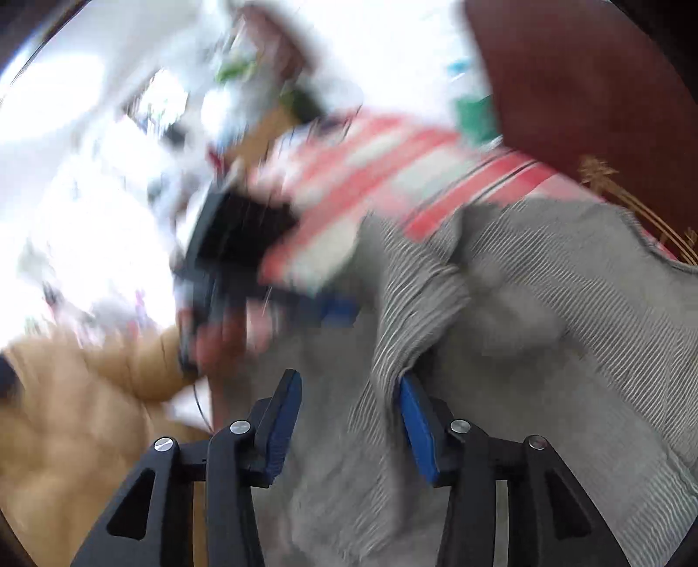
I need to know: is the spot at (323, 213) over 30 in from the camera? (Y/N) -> N.
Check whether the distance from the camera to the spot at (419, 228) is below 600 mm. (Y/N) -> Y.
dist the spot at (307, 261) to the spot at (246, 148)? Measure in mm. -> About 979 mm.
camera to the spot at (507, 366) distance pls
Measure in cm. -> About 16.0 cm.
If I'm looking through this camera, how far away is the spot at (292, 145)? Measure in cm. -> About 77.4 cm.
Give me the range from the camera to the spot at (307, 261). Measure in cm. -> About 39.9 cm.
